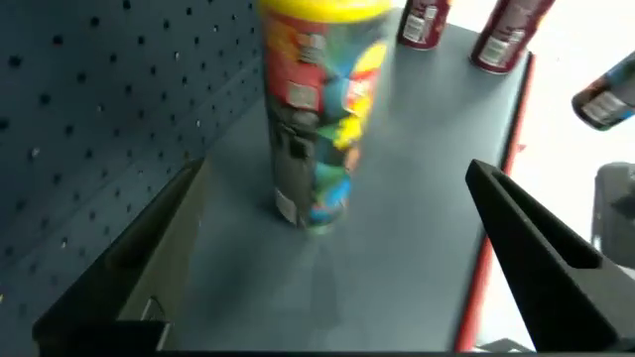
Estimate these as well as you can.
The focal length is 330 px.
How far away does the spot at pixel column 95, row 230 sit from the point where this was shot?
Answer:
~269 millimetres
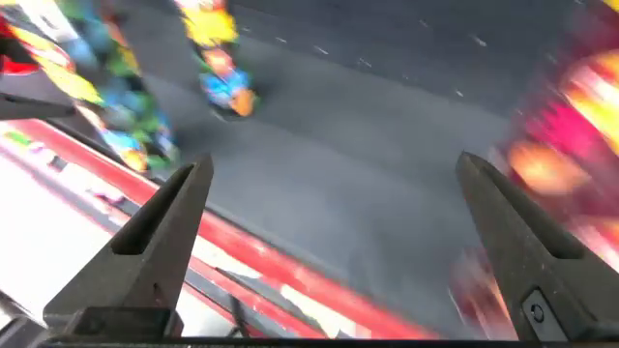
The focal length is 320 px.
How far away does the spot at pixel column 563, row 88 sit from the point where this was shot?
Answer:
~219 millimetres
